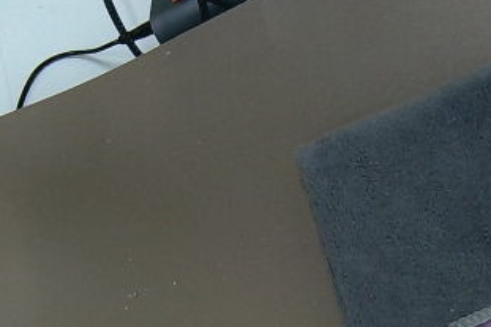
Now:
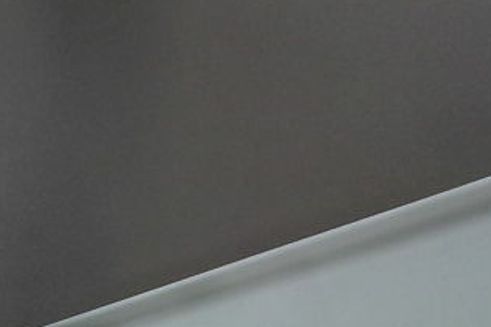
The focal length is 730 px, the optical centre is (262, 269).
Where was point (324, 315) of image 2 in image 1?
out of view
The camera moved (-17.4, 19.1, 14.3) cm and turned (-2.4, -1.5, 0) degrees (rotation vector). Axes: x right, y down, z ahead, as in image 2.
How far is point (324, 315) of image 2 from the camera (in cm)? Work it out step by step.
In image 1: out of view, so can't triangulate
Estimated depth ≈ 29.4 cm
